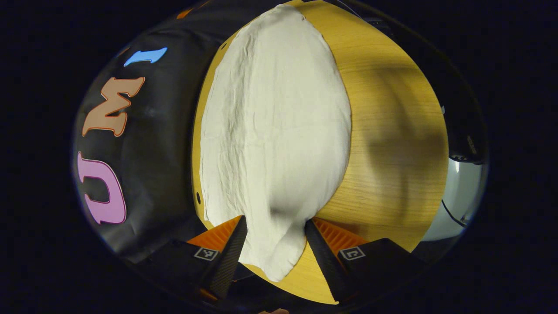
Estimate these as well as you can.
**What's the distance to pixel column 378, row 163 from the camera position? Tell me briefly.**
89 mm, roughly.

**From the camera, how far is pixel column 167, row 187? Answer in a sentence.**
I'd say 411 mm.

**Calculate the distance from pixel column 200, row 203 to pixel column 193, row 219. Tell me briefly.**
Straight line: 140 mm.

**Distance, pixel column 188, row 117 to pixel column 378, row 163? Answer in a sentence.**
My estimate is 661 mm.

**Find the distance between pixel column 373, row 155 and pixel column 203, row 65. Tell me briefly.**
roughly 792 mm

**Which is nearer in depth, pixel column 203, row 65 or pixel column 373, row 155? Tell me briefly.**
pixel column 373, row 155

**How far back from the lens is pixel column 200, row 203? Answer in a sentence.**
Pixel column 200, row 203 sits about 464 mm away.

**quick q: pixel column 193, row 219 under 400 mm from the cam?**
nope

